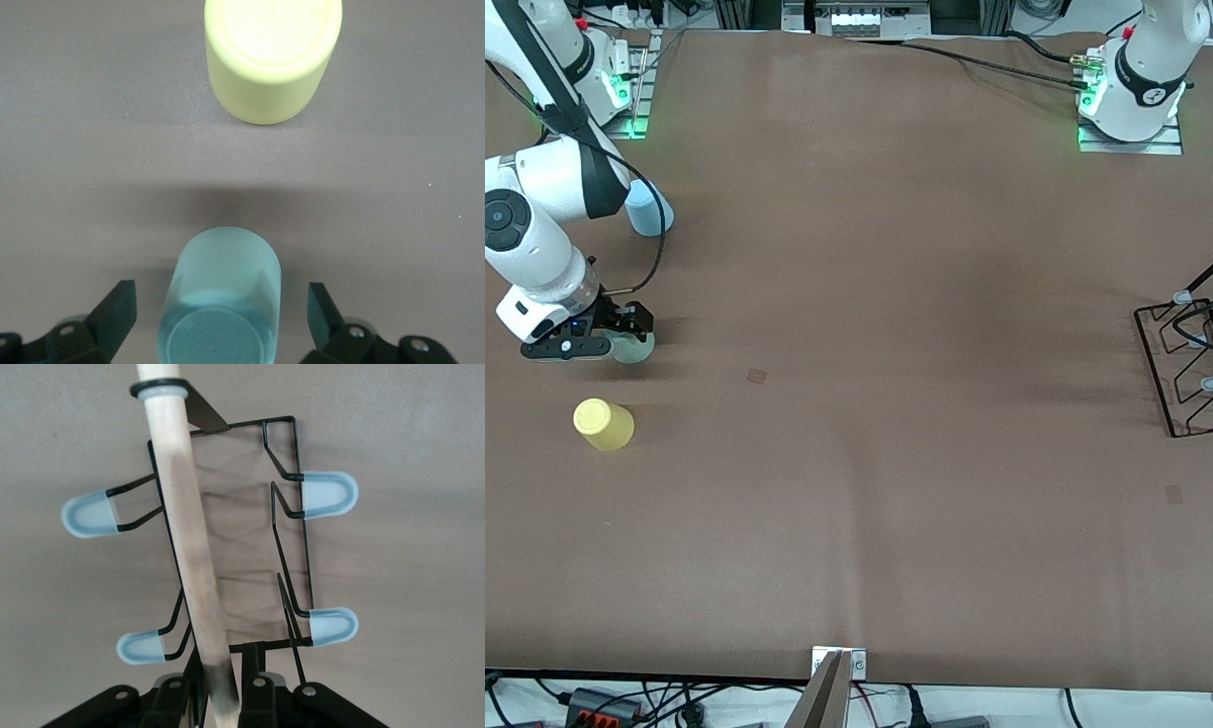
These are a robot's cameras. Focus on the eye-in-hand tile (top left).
<question>Is the tapered mint cup at (221,299) within a radius of 0.58 inches around the gripper fingertips? Write 1 for yes and 0 for no.</question>
<answer>0</answer>
